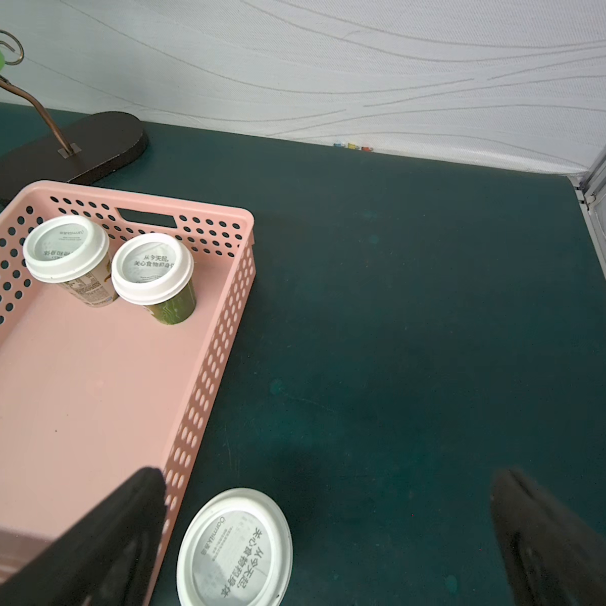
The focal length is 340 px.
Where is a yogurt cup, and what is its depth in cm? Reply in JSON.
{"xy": [152, 263], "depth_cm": 33.5}
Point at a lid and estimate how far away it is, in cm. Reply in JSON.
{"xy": [236, 546], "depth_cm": 21.7}
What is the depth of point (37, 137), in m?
0.561
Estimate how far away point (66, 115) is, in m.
0.591
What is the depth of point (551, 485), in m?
0.312
